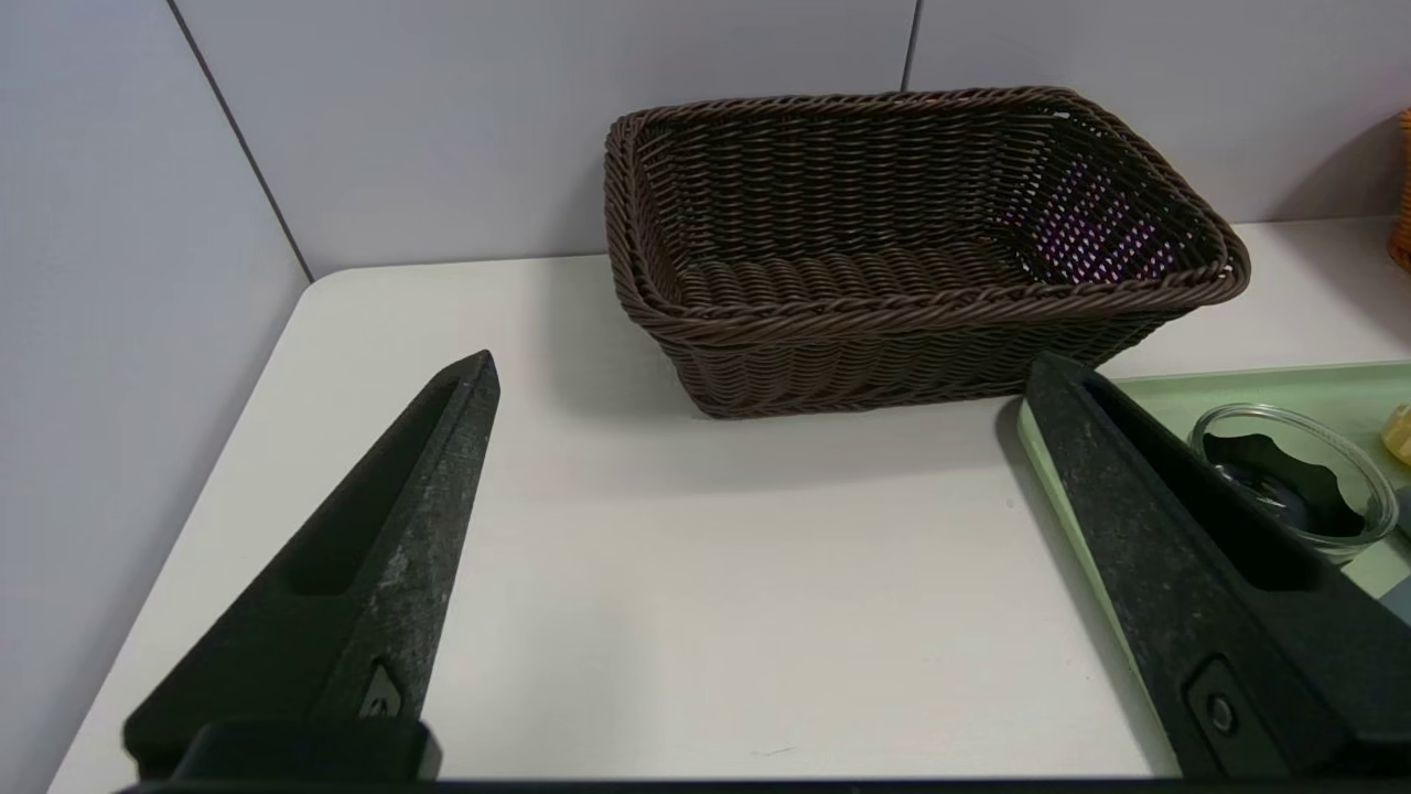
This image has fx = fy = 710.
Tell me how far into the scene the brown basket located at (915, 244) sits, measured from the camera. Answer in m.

approximately 0.486 m

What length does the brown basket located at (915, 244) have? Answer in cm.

approximately 29.8 cm

